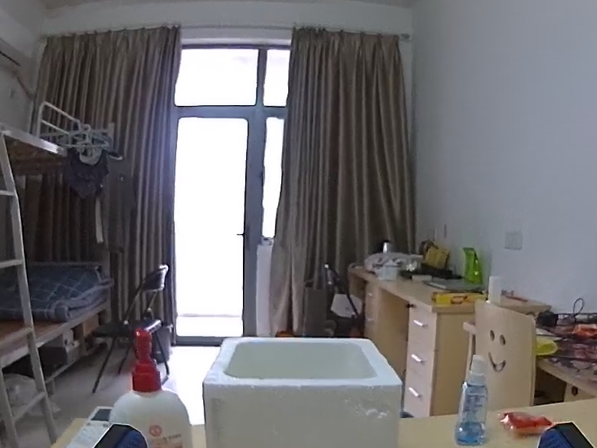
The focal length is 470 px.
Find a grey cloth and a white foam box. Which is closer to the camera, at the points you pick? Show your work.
Grey cloth: pixel (348, 189), depth ≈ 378.7 cm
White foam box: pixel (301, 414), depth ≈ 39.0 cm
Depths: 39.0 < 378.7
Closer to the camera: white foam box
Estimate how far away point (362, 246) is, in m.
3.85
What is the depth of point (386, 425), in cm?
40.1
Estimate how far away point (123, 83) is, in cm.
336.3
